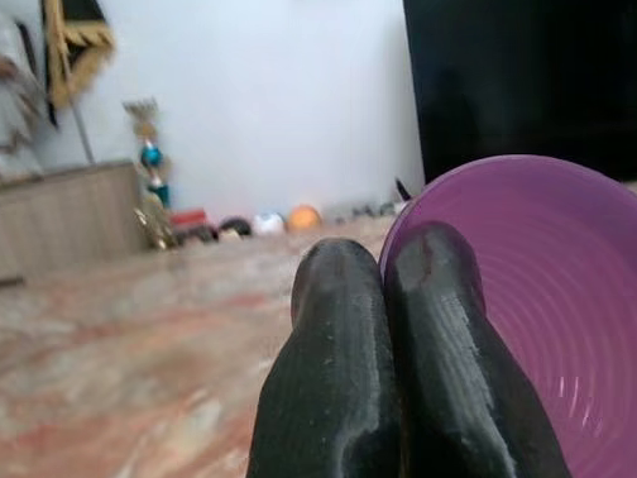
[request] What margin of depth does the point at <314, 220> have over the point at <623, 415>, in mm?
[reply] 1332 mm
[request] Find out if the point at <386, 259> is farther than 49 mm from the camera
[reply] Yes
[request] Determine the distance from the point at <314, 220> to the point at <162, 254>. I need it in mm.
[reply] 578 mm
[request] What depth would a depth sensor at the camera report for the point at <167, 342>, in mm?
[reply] 550 mm
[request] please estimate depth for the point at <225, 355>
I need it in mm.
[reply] 491 mm
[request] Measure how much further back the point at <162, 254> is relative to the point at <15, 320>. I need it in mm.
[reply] 211 mm
